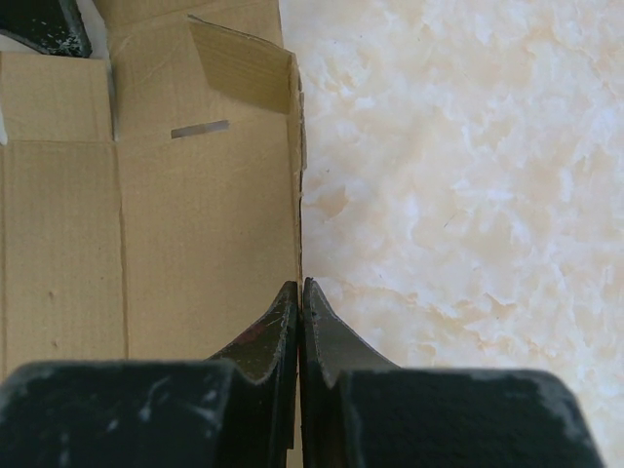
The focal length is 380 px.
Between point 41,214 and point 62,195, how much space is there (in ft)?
0.04

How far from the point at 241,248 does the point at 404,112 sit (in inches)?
5.36

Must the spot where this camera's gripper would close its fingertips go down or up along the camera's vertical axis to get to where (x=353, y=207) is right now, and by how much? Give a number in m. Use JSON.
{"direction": "up", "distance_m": 0.038}

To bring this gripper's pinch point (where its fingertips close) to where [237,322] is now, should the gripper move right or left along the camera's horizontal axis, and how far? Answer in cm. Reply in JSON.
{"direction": "left", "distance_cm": 3.3}

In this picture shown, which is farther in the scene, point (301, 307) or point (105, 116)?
point (105, 116)

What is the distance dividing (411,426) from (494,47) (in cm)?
30.4

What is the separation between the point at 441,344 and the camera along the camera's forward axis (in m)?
0.24

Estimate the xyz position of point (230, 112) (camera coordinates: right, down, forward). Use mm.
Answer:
(-42, -65, 199)

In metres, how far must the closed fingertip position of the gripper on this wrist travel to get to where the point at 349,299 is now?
0.08

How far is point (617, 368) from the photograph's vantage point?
293 millimetres

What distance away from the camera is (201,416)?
0.03 meters

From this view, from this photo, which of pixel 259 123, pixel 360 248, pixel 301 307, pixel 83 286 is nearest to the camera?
pixel 301 307

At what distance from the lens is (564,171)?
28.3 cm

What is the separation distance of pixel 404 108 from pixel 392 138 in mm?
22

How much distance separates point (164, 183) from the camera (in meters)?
0.19

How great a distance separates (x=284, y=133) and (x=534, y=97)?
197mm

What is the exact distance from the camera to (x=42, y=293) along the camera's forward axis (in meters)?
0.17

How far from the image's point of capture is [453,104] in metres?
0.25

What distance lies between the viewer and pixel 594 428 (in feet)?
0.93

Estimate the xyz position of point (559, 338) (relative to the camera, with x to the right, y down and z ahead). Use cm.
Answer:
(18.1, 7.4, 27.6)

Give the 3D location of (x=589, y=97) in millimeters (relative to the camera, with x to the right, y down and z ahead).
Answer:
(216, -109, 293)

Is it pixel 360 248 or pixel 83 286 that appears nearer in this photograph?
pixel 83 286

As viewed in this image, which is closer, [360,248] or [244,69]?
[244,69]

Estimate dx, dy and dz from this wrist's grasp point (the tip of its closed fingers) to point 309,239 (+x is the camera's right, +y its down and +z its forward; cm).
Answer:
(0.2, -1.9, 7.1)

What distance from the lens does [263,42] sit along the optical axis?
0.625ft

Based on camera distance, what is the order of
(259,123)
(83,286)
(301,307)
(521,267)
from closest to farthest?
(301,307) < (83,286) < (259,123) < (521,267)
